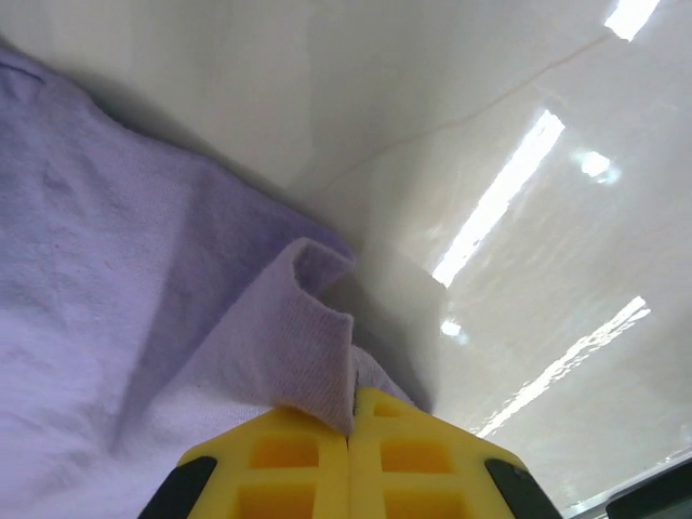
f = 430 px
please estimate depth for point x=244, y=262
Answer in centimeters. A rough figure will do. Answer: Roughly 11 centimeters
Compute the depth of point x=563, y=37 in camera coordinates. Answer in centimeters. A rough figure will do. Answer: Roughly 7 centimeters
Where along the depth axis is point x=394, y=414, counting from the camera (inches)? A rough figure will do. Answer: Roughly 3 inches
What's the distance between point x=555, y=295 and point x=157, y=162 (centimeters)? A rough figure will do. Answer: Roughly 10 centimeters
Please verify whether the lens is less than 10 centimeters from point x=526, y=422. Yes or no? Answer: No
